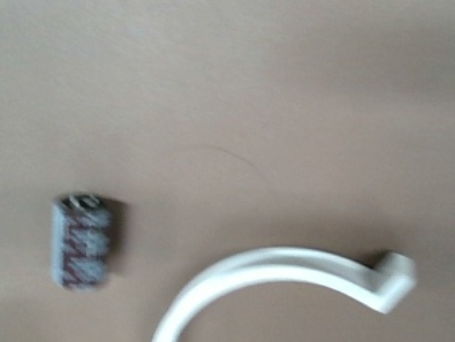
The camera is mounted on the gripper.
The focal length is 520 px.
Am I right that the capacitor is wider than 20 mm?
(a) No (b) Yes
(b)
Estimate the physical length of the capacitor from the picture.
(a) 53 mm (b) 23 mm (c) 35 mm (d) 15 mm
(a)
